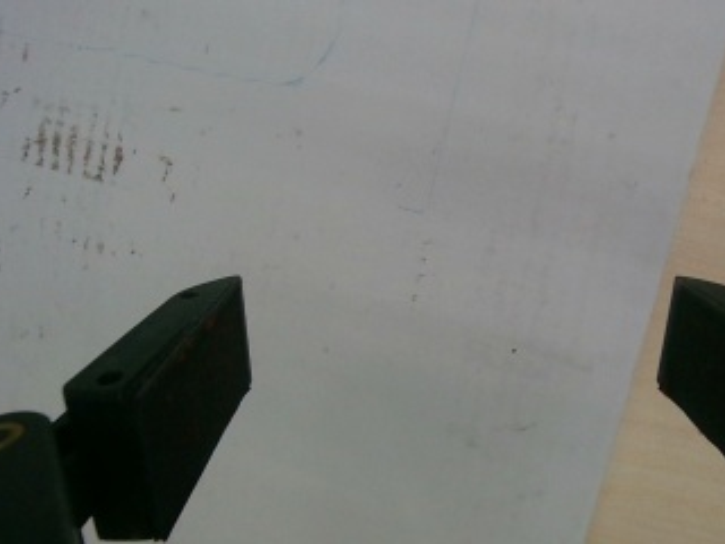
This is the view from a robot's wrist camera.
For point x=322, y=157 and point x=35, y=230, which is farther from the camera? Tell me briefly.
Point x=35, y=230 lies farther out.
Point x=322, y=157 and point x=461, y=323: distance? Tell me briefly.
Straight line: 12cm.
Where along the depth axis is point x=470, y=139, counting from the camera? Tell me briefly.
About 25cm.
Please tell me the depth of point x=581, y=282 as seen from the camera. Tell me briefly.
Somewhere near 24cm.
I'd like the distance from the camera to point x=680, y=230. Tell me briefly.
Point x=680, y=230 sits about 24cm away.
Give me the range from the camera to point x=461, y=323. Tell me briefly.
Estimated at 26cm.
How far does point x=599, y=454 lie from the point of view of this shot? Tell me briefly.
I'd estimate 24cm.
